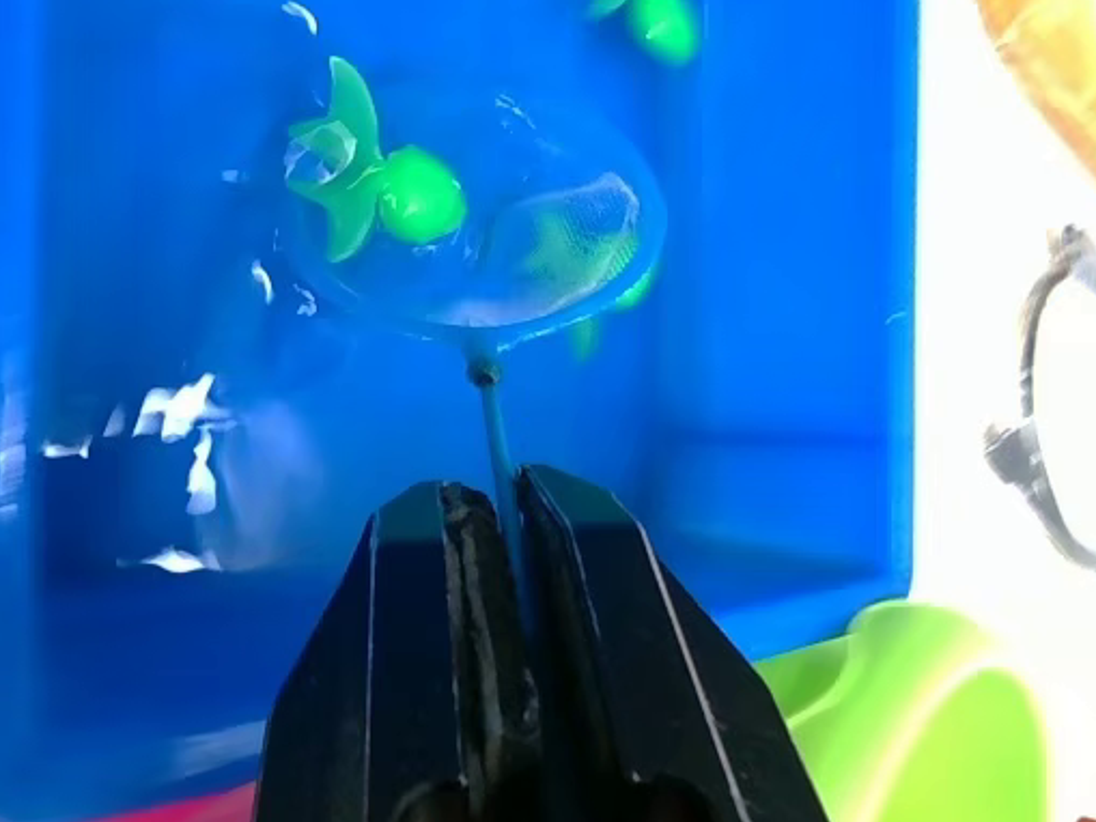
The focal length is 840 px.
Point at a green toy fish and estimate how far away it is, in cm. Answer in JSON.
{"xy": [405, 190], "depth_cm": 16.3}
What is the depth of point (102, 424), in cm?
14.4
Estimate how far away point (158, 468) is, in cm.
14.9
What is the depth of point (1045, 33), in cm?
38.5
